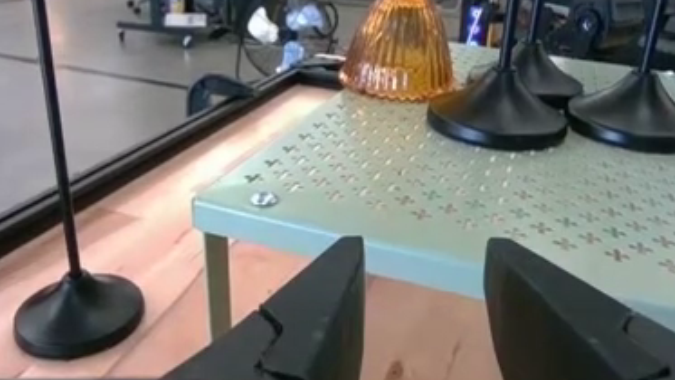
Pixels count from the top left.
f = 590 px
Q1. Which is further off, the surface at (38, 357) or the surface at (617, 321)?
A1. The surface at (38, 357)

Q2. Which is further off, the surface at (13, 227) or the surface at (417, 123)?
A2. The surface at (13, 227)

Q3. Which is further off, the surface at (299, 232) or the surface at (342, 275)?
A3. The surface at (299, 232)

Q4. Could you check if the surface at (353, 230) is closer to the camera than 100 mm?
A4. Nope

